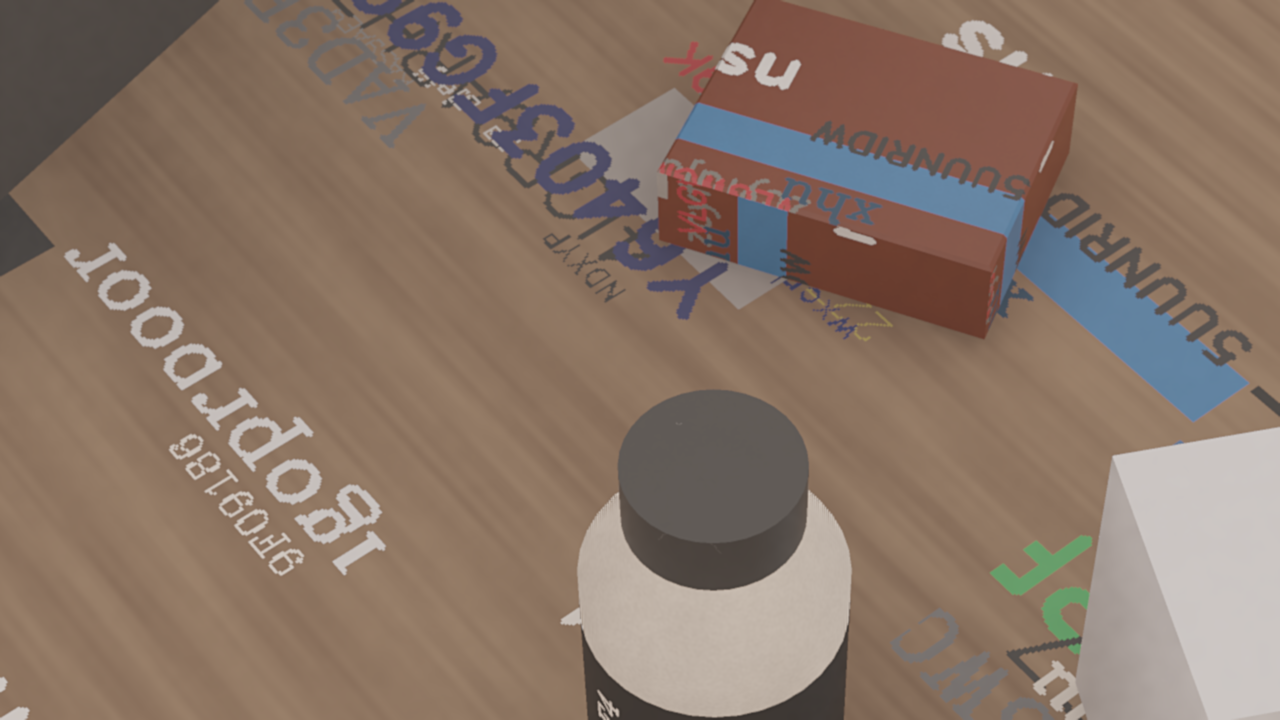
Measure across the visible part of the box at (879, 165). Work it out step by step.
Physical size ≈ 7.4 cm
Opposite edges: (693, 108), (1040, 214)
Size in the image = √((1040 − 693)² + (214 − 108)²) = 363 px
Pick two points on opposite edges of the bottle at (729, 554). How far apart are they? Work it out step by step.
Physical size ≈ 4.4 cm
Opposite edges: (579, 554), (848, 554)
Size in the image = 848 − 579 = 269 px
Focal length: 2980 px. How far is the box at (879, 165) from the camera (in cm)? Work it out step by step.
Depth = focal length × physical size ÷ size in the image = 2980 × 7.4 ÷ 363 = 60.7 cm
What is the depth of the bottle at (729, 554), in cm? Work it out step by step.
Depth = focal length × physical size ÷ size in the image = 2980 × 4.4 ÷ 269 = 48.7 cm
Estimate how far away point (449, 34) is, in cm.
65.9
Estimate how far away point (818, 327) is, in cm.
60.4
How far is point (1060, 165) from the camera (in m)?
0.625
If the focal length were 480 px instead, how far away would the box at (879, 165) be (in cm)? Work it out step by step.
Depth = focal length × physical size ÷ size in the image = 480 × 7.4 ÷ 363 = 9.8 cm
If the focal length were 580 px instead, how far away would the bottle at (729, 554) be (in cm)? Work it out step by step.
Depth = focal length × physical size ÷ size in the image = 580 × 4.4 ÷ 269 = 9.5 cm
